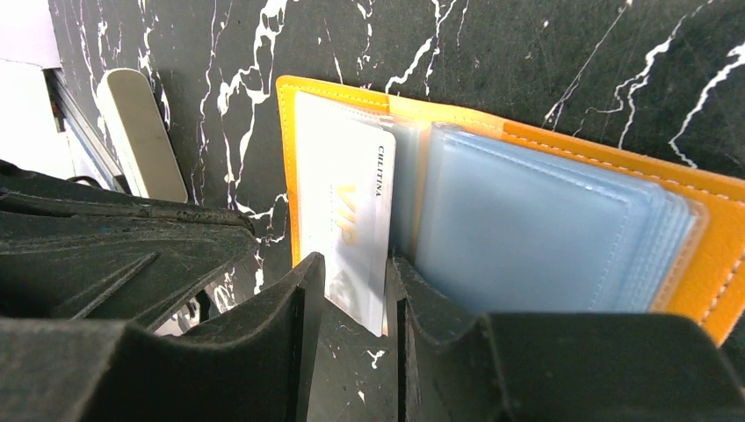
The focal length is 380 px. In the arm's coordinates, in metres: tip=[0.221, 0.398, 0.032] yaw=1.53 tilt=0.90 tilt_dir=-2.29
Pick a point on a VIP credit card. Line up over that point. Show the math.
VIP credit card: at (345, 149)
Where the gripper would land: (359, 256)
Gap right in the image ~ -0.006 m
Gap up in the image ~ 0.043 m
Image right, in the arm's axes = (cos(yaw), sin(yaw)) = (cos(1.53), sin(1.53)) = (0.041, 0.999)
Image up, in the arm's axes = (-sin(yaw), cos(yaw)) = (-0.999, 0.041)
Move = gap right * image right + gap up * image up = -0.006 * (0.041, 0.999) + 0.043 * (-0.999, 0.041) = (-0.043, -0.004) m
New position = tip + move = (0.221, 0.398) + (-0.043, -0.004) = (0.178, 0.394) m
Distance to move = sqrt((-0.043)**2 + (-0.004)**2) = 0.043 m
Already lined up (within 0.02 m)? 0.043 >= 0.02, so no
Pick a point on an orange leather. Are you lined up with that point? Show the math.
Orange leather: at (707, 298)
Where the gripper would land: (359, 256)
Gap right in the image ~ 0.102 m
Gap up in the image ~ 0.022 m (measured in the arm's xy plane; from this camera angle, the point appears below the landing spot)
Image right, in the arm's axes = (cos(yaw), sin(yaw)) = (cos(1.53), sin(1.53)) = (0.041, 0.999)
Image up, in the arm's axes = (-sin(yaw), cos(yaw)) = (-0.999, 0.041)
Move = gap right * image right + gap up * image up = 0.102 * (0.041, 0.999) + 0.022 * (-0.999, 0.041) = (-0.018, 0.103) m
New position = tip + move = (0.221, 0.398) + (-0.018, 0.103) = (0.203, 0.501) m
Distance to move = sqrt((-0.018)**2 + 0.103**2) = 0.105 m
Lined up (within 0.02 m)? 0.105 >= 0.02, so no
